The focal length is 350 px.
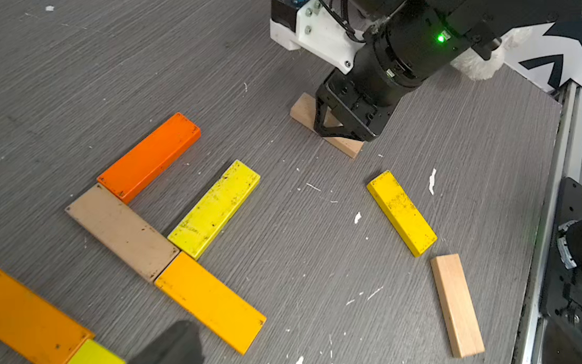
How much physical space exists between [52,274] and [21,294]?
22 mm

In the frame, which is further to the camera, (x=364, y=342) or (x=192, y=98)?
(x=192, y=98)

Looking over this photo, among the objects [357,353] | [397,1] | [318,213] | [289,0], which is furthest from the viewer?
[318,213]

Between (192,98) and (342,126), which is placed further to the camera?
(192,98)

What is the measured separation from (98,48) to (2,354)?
0.268 m

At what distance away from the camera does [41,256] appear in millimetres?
331

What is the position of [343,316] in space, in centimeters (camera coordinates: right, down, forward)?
(5.3, 11.7, 34.3)

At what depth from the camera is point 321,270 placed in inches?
14.07

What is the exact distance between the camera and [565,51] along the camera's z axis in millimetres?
521

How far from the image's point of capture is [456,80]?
0.493m

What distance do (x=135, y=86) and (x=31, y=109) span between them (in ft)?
0.279

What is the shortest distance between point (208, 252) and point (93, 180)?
11.9 cm

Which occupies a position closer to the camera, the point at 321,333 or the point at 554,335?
the point at 554,335

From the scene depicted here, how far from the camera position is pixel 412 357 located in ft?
1.107

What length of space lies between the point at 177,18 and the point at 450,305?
1.431ft

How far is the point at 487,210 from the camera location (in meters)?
0.412

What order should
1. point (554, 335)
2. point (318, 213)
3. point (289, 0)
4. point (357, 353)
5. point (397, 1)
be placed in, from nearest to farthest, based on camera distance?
point (554, 335) < point (397, 1) < point (289, 0) < point (357, 353) < point (318, 213)

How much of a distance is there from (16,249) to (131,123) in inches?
5.04

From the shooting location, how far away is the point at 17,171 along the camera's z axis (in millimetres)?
353

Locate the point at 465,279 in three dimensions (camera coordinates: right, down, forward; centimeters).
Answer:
(18.7, 9.8, 36.1)

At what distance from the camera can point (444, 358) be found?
13.43 inches

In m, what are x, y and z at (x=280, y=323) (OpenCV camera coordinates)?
(-0.005, 0.115, 0.335)

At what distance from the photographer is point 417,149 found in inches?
16.95
